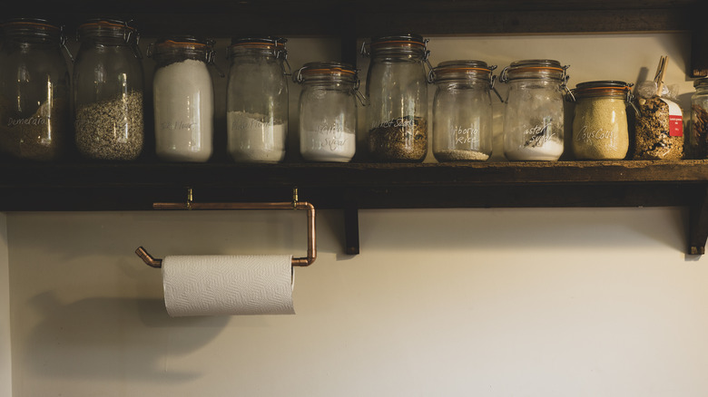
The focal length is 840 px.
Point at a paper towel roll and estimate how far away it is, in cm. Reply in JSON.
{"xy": [228, 285], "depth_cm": 150.7}
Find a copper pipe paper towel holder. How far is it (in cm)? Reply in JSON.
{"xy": [246, 206], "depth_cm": 157.0}
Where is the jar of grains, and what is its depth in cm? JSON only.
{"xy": [108, 91], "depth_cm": 147.6}
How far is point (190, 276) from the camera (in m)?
1.509
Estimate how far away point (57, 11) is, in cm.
160.8
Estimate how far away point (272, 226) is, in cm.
167.0
